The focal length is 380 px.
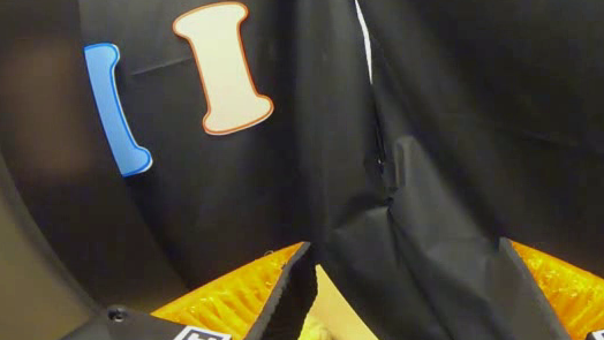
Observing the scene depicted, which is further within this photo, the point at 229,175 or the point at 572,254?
the point at 229,175

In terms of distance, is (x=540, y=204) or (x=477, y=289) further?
(x=477, y=289)

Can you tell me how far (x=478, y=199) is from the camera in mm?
717

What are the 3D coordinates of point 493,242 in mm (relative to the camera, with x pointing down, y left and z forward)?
(208, -419, 755)

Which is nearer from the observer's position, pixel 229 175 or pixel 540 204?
pixel 540 204

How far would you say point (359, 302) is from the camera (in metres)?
1.043

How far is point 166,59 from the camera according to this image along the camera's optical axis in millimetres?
736

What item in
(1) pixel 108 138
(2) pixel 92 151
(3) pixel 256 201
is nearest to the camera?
(2) pixel 92 151

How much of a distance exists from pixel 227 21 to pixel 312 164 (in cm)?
43.9

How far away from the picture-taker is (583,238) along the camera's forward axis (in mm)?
465

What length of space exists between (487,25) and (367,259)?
0.757 metres

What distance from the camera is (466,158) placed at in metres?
0.679

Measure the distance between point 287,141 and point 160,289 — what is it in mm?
492

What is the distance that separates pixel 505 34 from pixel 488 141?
0.237m

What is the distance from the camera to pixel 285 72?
0.853 meters

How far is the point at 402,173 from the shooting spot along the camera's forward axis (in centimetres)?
90.4

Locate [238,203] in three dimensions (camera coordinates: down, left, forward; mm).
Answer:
(93, 154, 878)

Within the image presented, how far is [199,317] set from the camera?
106 mm

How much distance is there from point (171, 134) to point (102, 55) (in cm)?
24.1

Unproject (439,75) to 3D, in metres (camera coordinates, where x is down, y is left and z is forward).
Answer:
(-0.200, -0.257, 0.640)

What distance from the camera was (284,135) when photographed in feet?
2.916

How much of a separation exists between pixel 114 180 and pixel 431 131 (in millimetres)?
637

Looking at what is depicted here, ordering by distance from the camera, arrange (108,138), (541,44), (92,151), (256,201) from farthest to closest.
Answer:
(256,201) → (108,138) → (92,151) → (541,44)
